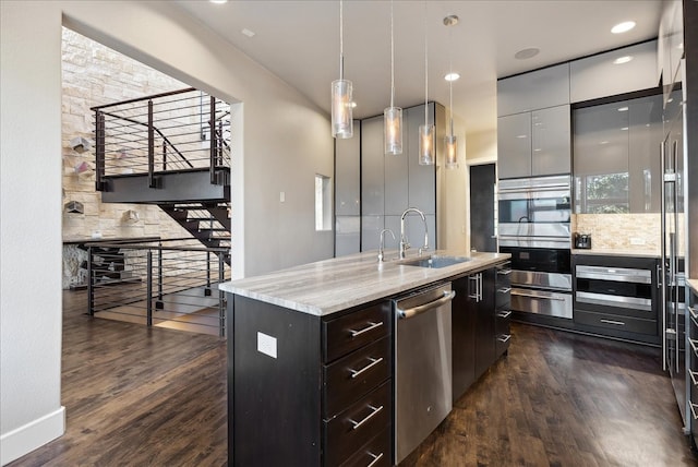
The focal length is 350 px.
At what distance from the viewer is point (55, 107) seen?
203 cm

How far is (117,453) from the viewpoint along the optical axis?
6.00ft

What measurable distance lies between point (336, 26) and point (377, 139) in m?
2.69

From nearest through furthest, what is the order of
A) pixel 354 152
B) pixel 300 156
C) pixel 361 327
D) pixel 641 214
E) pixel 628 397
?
pixel 361 327 < pixel 628 397 < pixel 641 214 < pixel 300 156 < pixel 354 152

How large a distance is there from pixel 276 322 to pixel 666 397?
9.08ft

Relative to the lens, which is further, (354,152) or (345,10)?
(354,152)

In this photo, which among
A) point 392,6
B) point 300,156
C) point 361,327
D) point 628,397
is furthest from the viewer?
point 300,156

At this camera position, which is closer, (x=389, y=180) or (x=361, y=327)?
(x=361, y=327)

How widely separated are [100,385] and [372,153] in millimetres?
4718

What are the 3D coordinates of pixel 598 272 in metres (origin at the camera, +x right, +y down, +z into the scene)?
(2.60, 0.40, 3.63)

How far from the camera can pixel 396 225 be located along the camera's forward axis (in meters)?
5.68

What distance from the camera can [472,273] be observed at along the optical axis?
244 centimetres

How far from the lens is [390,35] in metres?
3.45

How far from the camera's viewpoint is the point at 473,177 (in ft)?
22.1

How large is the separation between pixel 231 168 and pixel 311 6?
1.83m

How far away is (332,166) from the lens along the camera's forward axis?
6.08 m

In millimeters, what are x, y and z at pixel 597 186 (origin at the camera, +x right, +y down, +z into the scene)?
(2809, -537, 3932)

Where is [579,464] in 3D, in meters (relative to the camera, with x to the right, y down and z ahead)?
(1.15, 1.15, 1.73)

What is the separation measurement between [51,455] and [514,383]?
115 inches

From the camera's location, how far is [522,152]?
13.8 ft

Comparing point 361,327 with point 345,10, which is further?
point 345,10

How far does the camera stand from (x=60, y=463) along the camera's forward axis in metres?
1.76

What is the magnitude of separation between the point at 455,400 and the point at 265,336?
1426 millimetres
